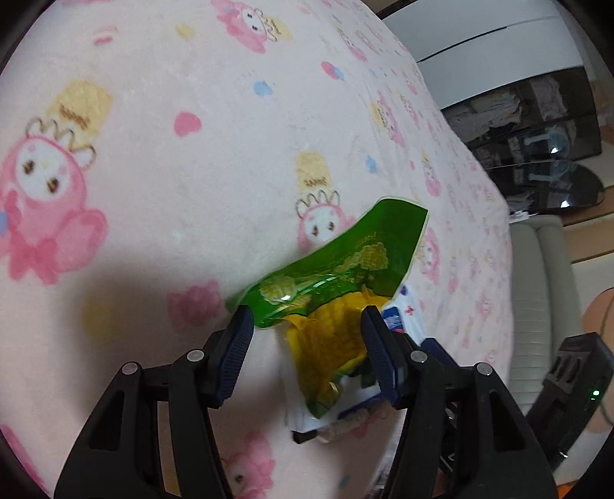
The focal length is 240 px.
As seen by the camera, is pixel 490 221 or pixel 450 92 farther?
pixel 450 92

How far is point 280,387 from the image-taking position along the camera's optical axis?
0.127 meters

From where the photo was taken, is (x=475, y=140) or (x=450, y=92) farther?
(x=475, y=140)

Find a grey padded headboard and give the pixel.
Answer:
[537, 288]

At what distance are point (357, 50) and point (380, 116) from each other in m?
0.162

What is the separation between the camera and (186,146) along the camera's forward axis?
105mm

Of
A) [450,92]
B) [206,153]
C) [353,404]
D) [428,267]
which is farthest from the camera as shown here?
[450,92]

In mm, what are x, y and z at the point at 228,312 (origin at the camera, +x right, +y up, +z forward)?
(-39, -32, 112)

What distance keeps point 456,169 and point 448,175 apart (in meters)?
0.217

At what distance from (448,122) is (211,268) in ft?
6.333

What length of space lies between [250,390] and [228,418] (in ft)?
0.072

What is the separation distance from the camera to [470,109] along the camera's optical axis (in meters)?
1.165

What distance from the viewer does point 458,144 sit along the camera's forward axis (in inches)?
31.16

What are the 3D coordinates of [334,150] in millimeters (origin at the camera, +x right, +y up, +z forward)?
(25, 85, 189)

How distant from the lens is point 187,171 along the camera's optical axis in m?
0.105

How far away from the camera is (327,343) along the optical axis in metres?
0.117

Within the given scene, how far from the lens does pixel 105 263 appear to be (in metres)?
0.073

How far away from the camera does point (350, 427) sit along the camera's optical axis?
5.81 inches
